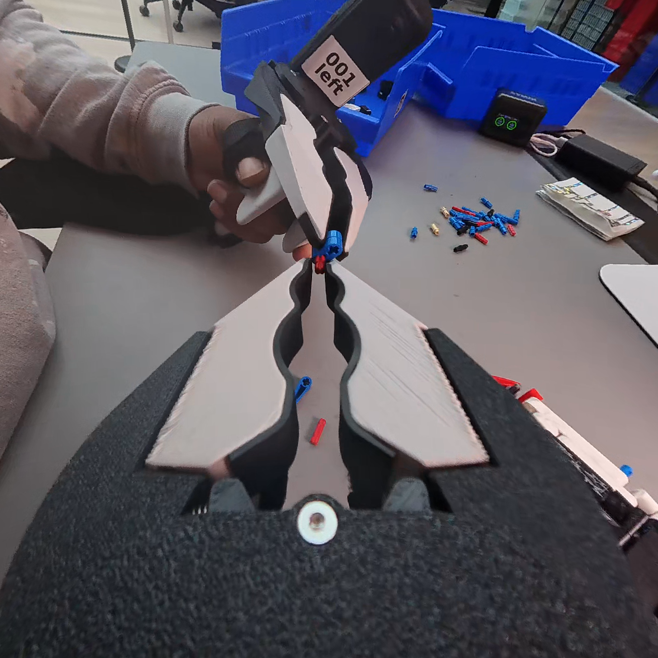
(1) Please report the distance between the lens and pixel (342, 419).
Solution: Approx. 76 mm.
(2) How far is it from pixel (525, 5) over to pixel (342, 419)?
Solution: Approx. 6813 mm.
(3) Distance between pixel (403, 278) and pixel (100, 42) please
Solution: Approx. 3032 mm.
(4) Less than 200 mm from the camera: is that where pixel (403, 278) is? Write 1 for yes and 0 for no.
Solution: 0
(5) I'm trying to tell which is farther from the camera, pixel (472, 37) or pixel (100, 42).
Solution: Pixel (100, 42).
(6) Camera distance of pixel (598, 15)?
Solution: Approx. 3722 mm.
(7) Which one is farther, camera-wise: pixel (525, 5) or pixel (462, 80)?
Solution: Pixel (525, 5).
